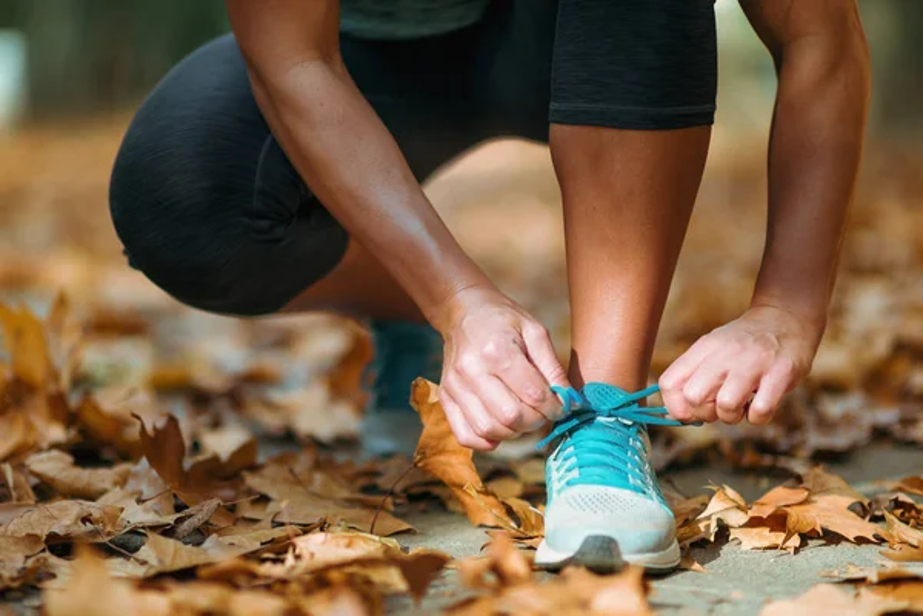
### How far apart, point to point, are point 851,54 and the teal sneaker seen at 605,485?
0.44 m.

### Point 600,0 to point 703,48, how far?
0.09 m.

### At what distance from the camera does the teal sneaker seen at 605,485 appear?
1.31 m.

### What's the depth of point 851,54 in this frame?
1.46 m.

